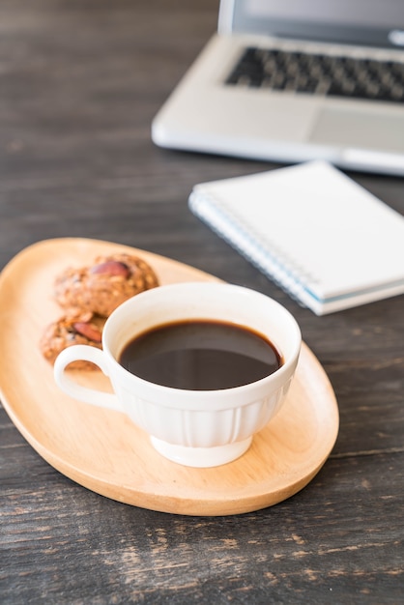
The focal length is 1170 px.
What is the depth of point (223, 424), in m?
0.549
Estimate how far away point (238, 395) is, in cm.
53.8
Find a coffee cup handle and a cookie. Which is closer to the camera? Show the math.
Coffee cup handle: at (79, 388), depth ≈ 58.2 cm
Cookie: at (104, 283), depth ≈ 67.7 cm
Depths: 58.2 < 67.7
Closer to the camera: coffee cup handle
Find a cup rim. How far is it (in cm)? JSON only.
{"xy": [203, 393], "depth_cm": 53.5}
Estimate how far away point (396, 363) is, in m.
0.677
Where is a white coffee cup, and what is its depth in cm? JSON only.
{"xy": [187, 408], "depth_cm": 53.8}
